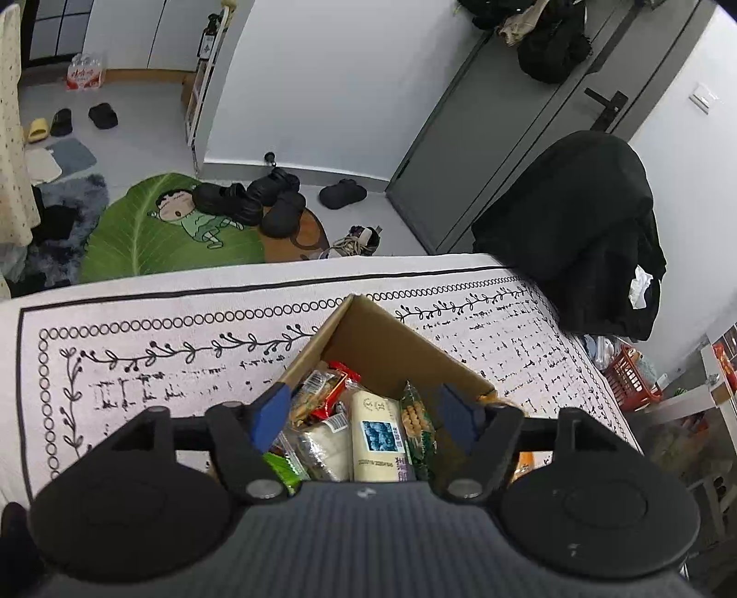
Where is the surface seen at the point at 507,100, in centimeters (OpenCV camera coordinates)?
(54.1, -78.6, 104.4)

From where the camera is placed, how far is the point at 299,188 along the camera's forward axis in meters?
1.27

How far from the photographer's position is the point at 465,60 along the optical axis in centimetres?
112.8

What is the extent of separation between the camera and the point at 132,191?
90.1 centimetres

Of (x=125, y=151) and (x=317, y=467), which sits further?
(x=125, y=151)

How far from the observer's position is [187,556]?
37 mm

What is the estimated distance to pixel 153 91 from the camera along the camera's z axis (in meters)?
1.36

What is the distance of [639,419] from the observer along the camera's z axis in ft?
1.86

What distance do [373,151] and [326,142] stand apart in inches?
9.39

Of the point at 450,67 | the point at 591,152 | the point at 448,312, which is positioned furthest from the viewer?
the point at 450,67

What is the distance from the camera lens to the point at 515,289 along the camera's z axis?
57.0 cm

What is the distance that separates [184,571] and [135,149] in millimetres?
1500

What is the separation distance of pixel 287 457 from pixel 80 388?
7.14 inches

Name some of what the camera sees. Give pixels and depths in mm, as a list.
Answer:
- green leaf mat (138, 235): 818 mm
- green biscuit packet (417, 423): 257 mm
- red basket (631, 377): 513 mm
- red-and-orange wrapped snack (323, 391): 264 mm
- black coat (581, 230): 497 mm

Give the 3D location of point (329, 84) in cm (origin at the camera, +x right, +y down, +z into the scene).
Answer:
(-12.8, -79.7, 103.7)

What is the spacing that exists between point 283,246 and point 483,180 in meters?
0.78

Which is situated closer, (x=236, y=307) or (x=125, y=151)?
(x=236, y=307)

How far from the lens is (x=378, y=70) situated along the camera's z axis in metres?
1.06
